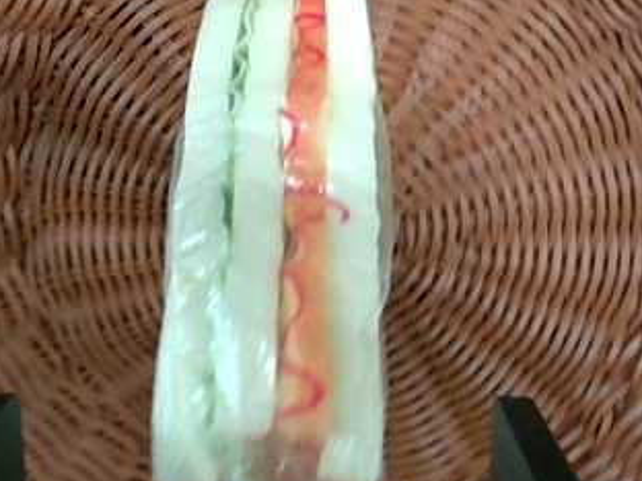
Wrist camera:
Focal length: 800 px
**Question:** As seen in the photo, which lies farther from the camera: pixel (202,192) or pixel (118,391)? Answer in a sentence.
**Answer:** Pixel (118,391) is further away.

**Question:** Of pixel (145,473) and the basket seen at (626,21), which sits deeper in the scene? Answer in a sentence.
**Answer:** Pixel (145,473) lies farther out.

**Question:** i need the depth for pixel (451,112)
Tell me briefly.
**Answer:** Somewhere near 25.8 cm.

